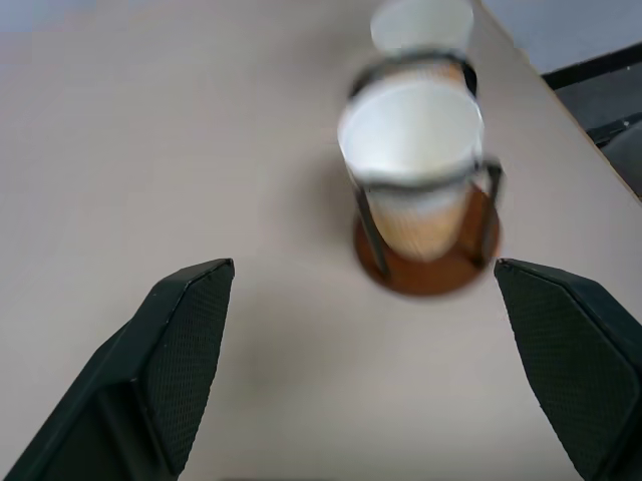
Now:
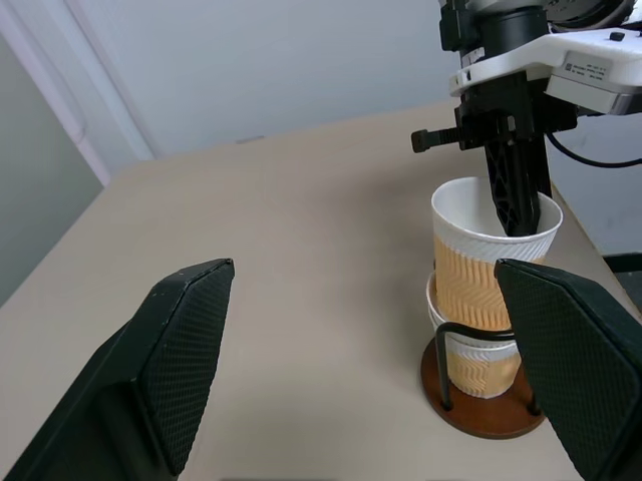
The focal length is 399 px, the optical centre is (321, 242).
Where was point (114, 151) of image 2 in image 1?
out of view
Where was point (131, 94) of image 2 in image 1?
out of view
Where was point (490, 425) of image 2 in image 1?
[431, 285]
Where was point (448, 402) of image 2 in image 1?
[385, 270]
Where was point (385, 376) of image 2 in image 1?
[317, 256]
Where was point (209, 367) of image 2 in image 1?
on the gripper
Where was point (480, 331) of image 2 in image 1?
[406, 190]
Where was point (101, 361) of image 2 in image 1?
on the gripper
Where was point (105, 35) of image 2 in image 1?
out of view
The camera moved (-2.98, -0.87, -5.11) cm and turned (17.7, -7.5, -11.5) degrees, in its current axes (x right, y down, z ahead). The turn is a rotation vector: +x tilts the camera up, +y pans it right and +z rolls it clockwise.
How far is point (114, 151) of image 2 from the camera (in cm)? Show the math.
Same point in image 1: out of view, so can't triangulate
Depth ≈ 91.6 cm
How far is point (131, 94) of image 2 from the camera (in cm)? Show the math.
Same point in image 1: out of view, so can't triangulate
Depth ≈ 83.7 cm
